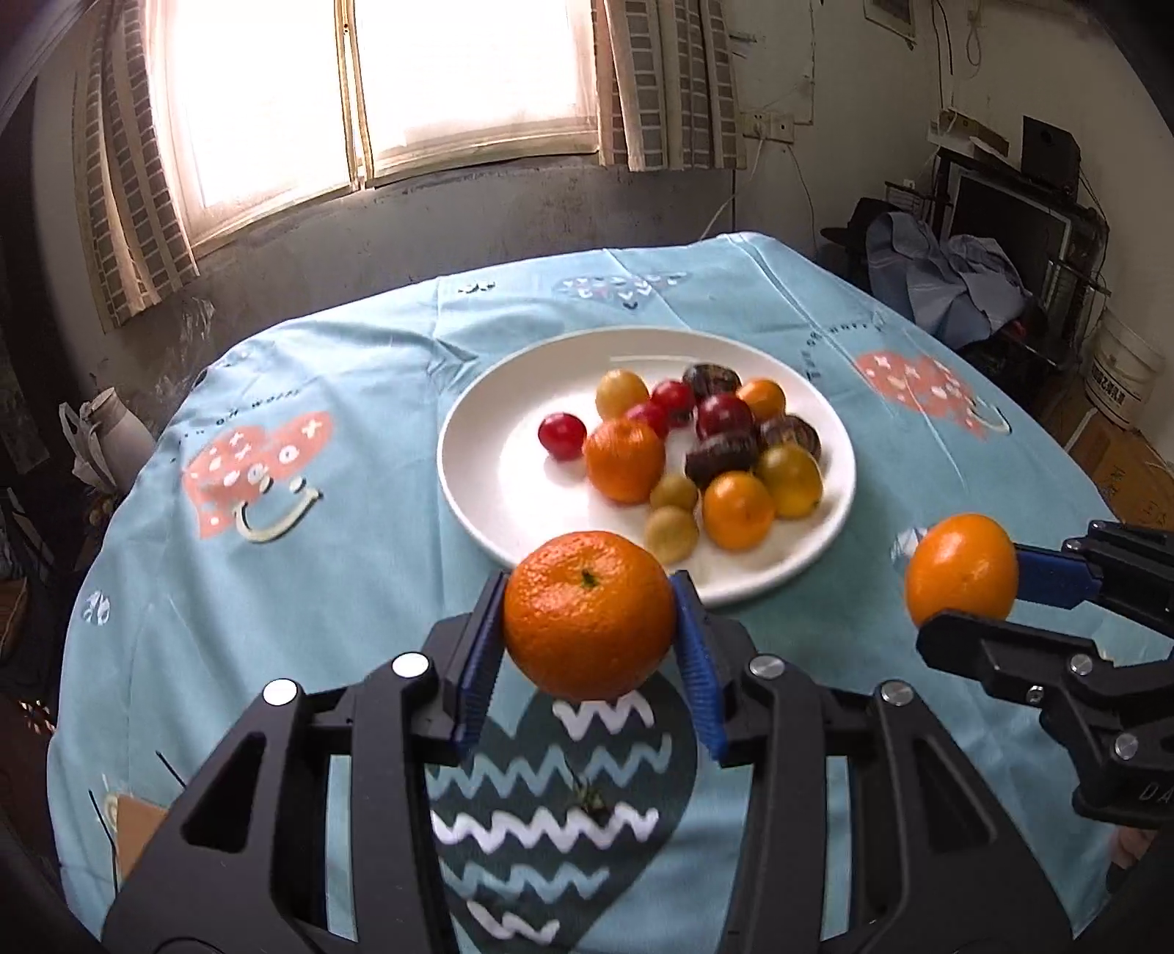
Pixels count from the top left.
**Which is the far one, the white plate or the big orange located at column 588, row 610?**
the white plate

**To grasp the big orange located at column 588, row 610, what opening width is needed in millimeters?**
about 41 millimetres

